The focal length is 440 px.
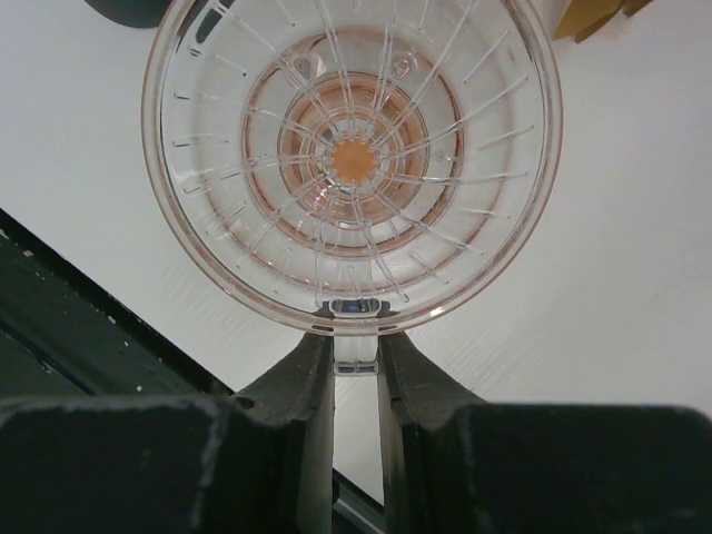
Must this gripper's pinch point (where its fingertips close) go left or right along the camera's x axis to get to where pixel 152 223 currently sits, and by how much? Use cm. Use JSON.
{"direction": "left", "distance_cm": 15.1}

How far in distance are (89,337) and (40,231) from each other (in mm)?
86

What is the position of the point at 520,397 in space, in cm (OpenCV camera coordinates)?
(12.8, 10.3, 34.8)

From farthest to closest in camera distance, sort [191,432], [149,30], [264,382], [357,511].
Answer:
[357,511] → [149,30] → [264,382] → [191,432]

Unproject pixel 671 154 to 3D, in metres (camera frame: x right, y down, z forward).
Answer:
(0.225, -0.084, 0.312)

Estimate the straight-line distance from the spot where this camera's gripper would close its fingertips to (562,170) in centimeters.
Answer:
23.8

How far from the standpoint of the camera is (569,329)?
1.108ft

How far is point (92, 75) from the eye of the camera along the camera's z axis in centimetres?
29.4

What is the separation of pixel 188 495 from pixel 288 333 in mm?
311

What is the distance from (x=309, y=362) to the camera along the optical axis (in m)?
0.10

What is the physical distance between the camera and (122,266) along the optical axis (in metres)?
0.32

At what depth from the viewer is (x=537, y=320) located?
33.6 cm

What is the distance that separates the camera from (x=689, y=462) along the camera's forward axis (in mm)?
30

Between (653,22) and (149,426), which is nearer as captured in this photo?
(149,426)

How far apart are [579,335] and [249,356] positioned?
0.26 metres

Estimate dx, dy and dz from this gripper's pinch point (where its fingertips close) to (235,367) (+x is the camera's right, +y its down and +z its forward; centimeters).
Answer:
(-9.7, 6.0, 19.1)

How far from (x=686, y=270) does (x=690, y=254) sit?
0.01 metres

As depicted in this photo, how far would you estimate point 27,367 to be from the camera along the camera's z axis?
1.087 ft

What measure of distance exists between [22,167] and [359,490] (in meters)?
0.36

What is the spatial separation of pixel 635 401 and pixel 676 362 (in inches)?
1.76

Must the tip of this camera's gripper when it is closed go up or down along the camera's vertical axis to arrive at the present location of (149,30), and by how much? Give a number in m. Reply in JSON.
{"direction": "up", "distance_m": 0.177}

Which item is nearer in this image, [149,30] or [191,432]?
[191,432]

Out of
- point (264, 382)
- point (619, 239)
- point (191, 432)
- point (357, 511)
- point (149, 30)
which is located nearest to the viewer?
point (191, 432)

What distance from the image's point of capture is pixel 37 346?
1.081 feet

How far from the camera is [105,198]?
1.022 feet

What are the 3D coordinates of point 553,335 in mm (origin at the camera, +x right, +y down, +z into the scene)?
(150, 51, 338)
